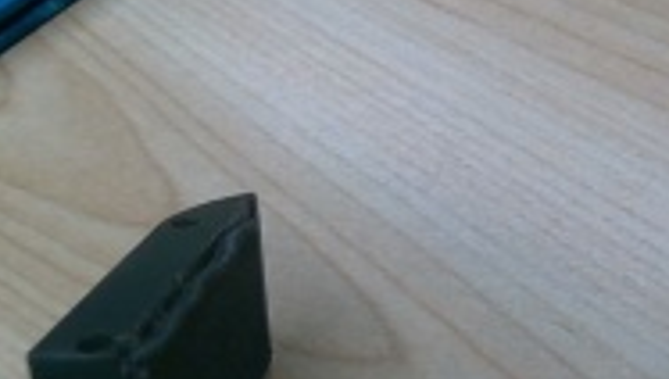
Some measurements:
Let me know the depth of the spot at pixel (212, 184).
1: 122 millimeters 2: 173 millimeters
1
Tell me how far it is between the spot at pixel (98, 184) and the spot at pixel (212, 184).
17 millimeters
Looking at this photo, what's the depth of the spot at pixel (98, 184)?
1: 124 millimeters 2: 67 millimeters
1
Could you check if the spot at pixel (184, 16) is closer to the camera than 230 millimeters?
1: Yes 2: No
1
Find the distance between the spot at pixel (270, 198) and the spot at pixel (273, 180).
3 millimeters
